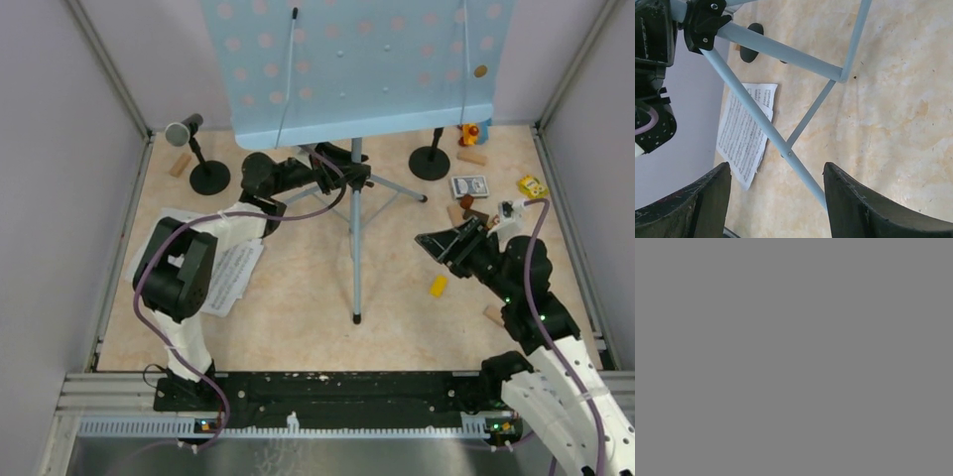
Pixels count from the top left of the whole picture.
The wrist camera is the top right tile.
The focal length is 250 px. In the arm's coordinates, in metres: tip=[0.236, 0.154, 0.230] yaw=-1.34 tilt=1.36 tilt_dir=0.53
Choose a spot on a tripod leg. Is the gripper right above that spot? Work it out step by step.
Tripod leg: at (770, 130)
Going straight down, the gripper lands at: (945, 189)
Gap right in the image ≈ -0.107 m
Gap up in the image ≈ 0.066 m
Image right, in the arm's axes = (cos(yaw), sin(yaw)) = (cos(-1.34), sin(-1.34)) = (0.229, -0.973)
Image up, in the arm's axes = (-sin(yaw), cos(yaw)) = (0.973, 0.229)
Move = gap right * image right + gap up * image up = -0.107 * (0.229, -0.973) + 0.066 * (0.973, 0.229) = (0.040, 0.119) m
Target = tip + move = (0.236, 0.154) + (0.040, 0.119) = (0.276, 0.273) m
Distance to move = sqrt(0.040^2 + 0.119^2) = 0.126 m
Lined up (within 0.02 m)? 0.126 >= 0.02, so no
